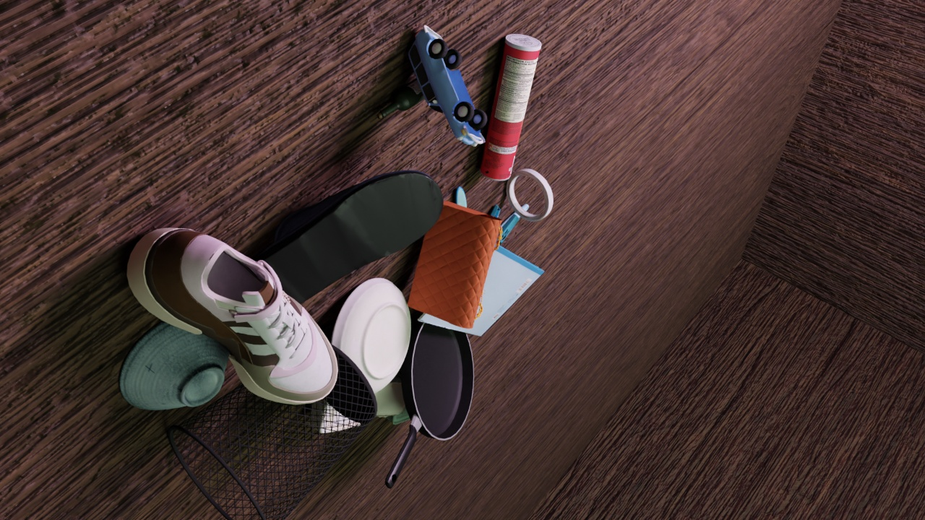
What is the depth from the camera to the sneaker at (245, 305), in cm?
71.4
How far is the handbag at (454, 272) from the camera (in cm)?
102.2
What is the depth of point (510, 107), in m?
0.969
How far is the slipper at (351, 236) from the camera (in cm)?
81.6
